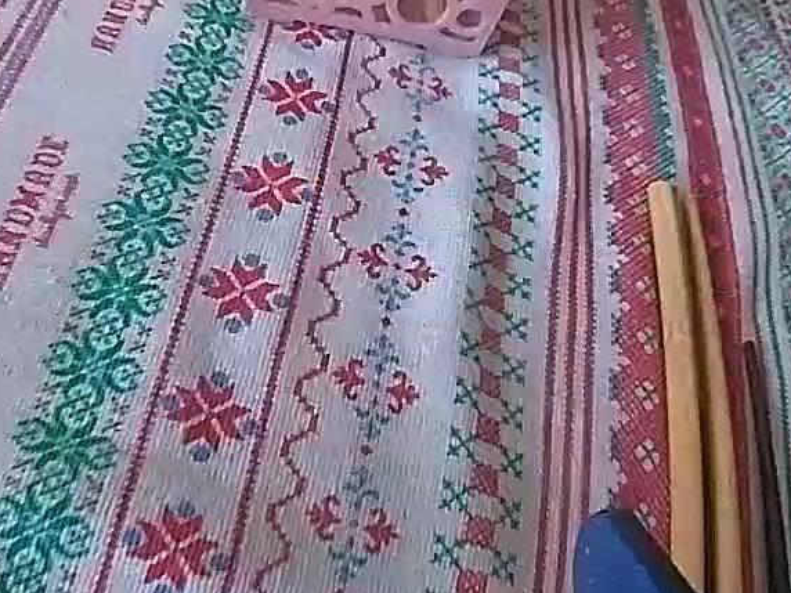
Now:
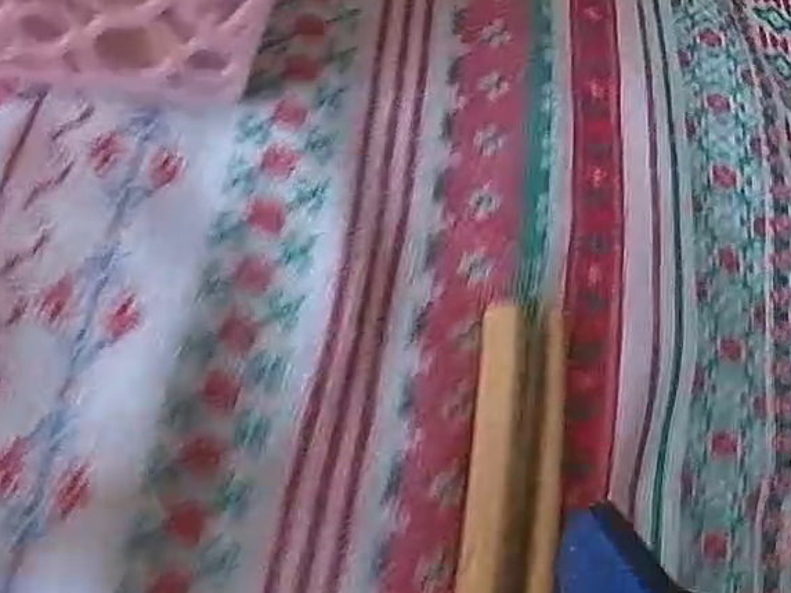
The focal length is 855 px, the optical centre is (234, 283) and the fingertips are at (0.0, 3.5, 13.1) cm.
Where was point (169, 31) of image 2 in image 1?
out of view
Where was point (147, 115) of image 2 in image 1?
[421, 57]
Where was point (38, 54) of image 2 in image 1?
[357, 4]
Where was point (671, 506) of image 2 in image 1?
[781, 328]
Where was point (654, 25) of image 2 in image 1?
[719, 34]
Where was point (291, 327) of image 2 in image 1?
[536, 186]
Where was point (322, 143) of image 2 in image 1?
[532, 83]
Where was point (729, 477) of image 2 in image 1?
out of view
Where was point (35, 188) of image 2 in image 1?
[361, 91]
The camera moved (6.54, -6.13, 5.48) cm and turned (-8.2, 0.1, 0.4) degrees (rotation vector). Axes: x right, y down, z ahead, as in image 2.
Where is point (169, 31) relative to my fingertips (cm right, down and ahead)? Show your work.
Match in image 1: out of view, so can't triangulate
Estimated depth ≈ 13.8 cm
Right of the camera = (x - centre x) * depth / focal length = (169 - 234) * 13.8 / 855 = -1.0 cm
Down from the camera = (y - centre y) * depth / focal length = (31 - 283) * 13.8 / 855 = -4.1 cm
Offset = (right, down, depth) - fingertips = (-1.0, -4.1, 13.8) - (0.0, 3.5, 13.1) = (-1.0, -7.6, 0.7) cm
If I closed now, would that point be between the fingertips? no
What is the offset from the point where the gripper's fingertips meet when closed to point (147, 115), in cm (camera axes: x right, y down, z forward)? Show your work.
Match in image 1: (421, 57)
Lens distortion: small
Without the rotation = (421, 57) rotated by (8.2, -0.1, -0.4) degrees = (427, -81)
Parallax in x = 427 - 147 = 280 px
Pixels from centre = 427 - 234 = 193 px
Depth = (focal length * move right - pixels from centre * move ahead) / parallax = (855 * 6.54 - 193 * 5.48) / 280 = (5591.7 - 1057.64) / 280 = 4534.06 / 280 = 16.2 cm
Right of the camera = (x - centre x) * depth / focal length = (147 - 234) * 16.2 / 855 = -1.6 cm
Down from the camera = (y - centre y) * depth / focal length = (115 - 283) * 16.2 / 855 = -3.2 cm
Offset = (right, down, depth) - fingertips = (-1.6, -3.2, 16.2) - (0.0, 3.5, 13.1) = (-1.6, -6.7, 3.1) cm
If I closed now, would that point be between the fingertips? no
